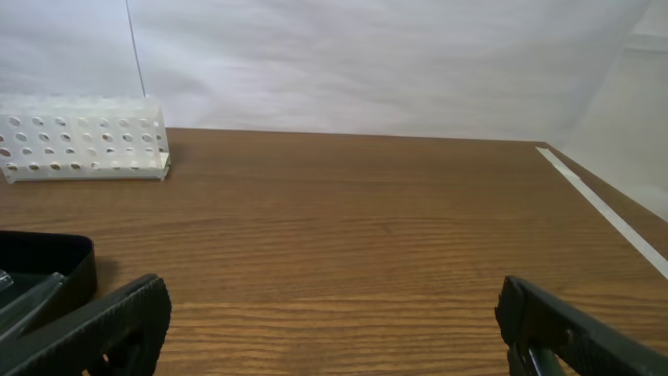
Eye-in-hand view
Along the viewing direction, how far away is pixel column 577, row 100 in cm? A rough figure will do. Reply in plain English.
Measured from the camera, pixel column 577, row 100 is 68 cm away.
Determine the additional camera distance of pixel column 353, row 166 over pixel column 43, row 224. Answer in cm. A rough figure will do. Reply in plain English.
Measured from the camera, pixel column 353, row 166 sits behind pixel column 43, row 224 by 18 cm.
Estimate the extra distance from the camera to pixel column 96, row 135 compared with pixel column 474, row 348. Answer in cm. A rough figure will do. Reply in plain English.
With pixel column 474, row 348 set to zero depth, pixel column 96, row 135 sits at 12 cm.
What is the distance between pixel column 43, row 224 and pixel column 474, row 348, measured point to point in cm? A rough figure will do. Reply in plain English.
The vector from pixel column 43, row 224 to pixel column 474, row 348 has a length of 44 cm.
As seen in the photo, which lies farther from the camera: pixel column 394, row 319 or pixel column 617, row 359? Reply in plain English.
Ranking pixel column 394, row 319 and pixel column 617, row 359 by depth, the farther comes out as pixel column 394, row 319.
